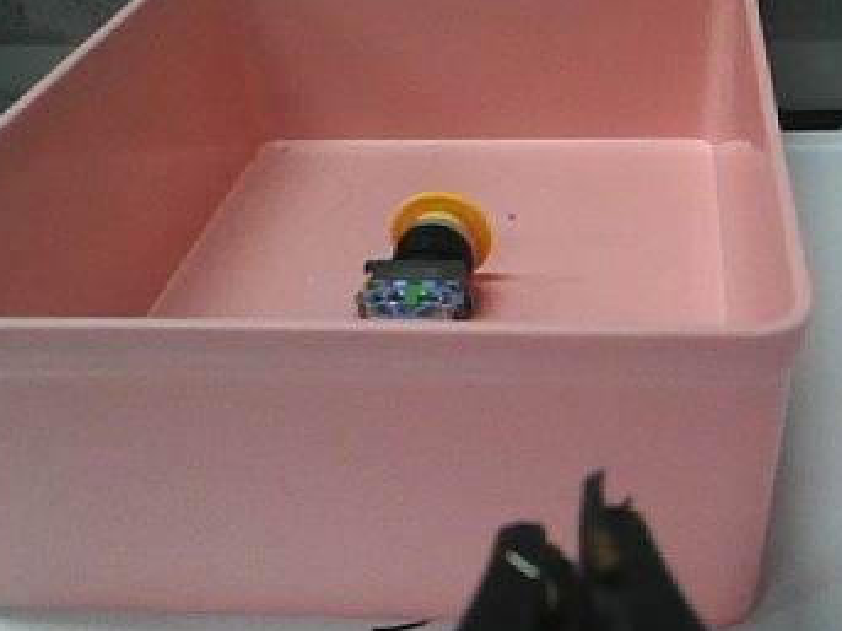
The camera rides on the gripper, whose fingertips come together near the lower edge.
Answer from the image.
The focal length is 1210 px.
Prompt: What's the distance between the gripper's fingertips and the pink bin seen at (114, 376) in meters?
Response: Roughly 0.19 metres.

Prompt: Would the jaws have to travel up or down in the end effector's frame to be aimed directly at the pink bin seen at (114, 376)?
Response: Down.

